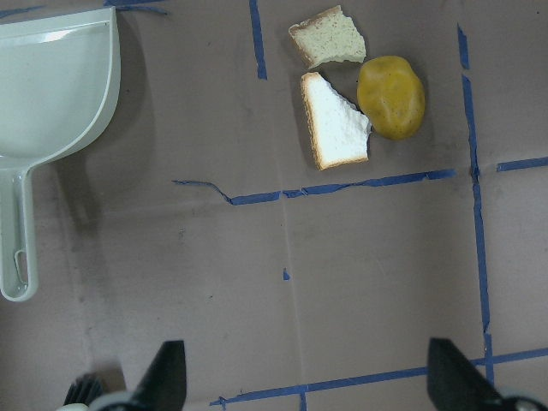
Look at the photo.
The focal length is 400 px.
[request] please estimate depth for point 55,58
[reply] roughly 44.2 centimetres
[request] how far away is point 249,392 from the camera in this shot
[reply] roughly 48.6 centimetres
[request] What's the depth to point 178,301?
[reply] roughly 47.3 centimetres
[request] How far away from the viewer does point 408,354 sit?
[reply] roughly 49.1 centimetres
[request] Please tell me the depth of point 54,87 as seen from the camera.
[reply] roughly 44.5 centimetres
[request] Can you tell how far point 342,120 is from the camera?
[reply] roughly 44.9 centimetres
